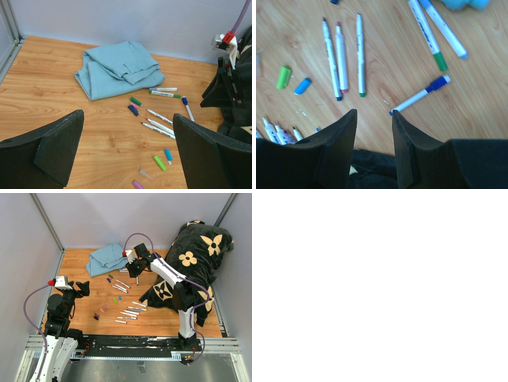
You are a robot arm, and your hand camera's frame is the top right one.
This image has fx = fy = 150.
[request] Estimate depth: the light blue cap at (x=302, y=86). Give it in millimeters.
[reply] Close to 260 mm.
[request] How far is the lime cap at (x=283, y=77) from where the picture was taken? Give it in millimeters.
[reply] Roughly 258 mm.
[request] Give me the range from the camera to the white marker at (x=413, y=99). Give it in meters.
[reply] About 0.250 m from the camera.
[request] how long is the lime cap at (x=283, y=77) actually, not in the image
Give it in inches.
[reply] Approximately 1.7 in.
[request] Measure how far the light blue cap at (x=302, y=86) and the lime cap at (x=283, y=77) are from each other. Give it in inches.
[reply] They're about 1.4 in apart.
